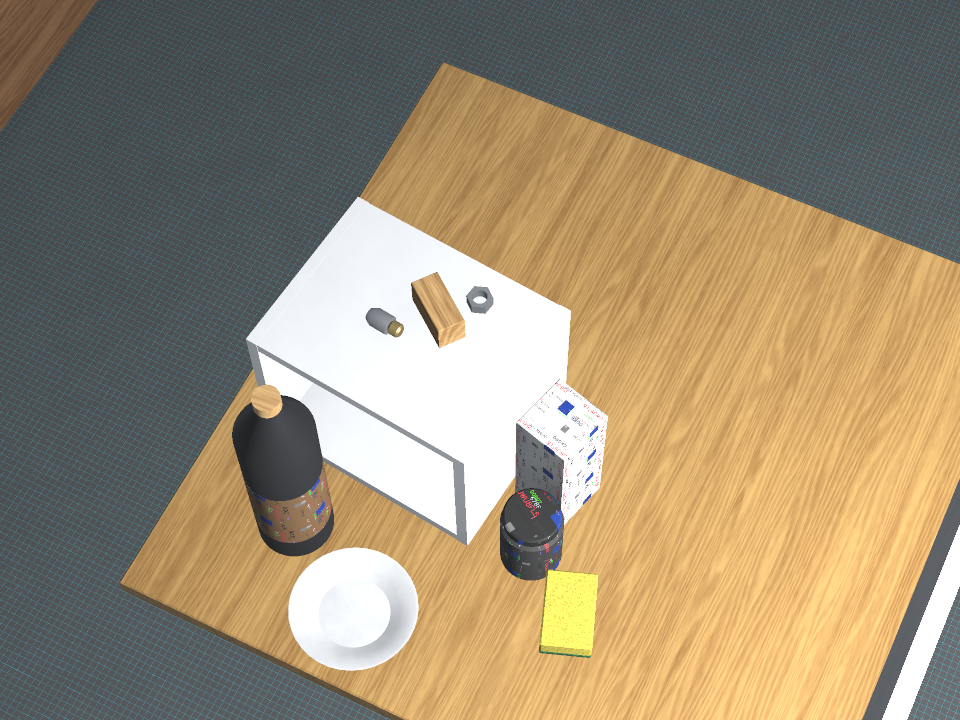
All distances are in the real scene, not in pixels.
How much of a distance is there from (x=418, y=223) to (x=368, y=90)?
35.71 inches

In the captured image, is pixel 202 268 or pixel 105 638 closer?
pixel 105 638

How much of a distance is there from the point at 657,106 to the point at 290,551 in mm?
1342

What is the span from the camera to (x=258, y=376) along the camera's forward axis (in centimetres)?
205.1

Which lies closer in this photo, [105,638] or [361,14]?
[105,638]

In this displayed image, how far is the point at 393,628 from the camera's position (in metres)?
2.049

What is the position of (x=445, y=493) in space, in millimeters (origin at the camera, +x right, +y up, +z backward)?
(-40, -154, -2120)

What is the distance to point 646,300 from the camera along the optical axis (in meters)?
2.256

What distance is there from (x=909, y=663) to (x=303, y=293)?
75.9 centimetres

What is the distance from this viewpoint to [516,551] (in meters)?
2.013

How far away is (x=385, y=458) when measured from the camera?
84.34 inches

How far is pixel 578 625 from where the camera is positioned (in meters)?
2.026

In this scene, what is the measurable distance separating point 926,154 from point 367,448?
1364mm

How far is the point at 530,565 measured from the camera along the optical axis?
2037 mm

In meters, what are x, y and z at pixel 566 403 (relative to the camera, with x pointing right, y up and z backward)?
(0.093, -0.047, -1.979)

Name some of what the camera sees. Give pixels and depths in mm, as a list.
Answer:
- plate [353, 609]: 2065 mm
- box [561, 447]: 1954 mm

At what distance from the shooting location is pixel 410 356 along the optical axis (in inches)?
77.54

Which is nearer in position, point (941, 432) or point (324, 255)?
point (324, 255)
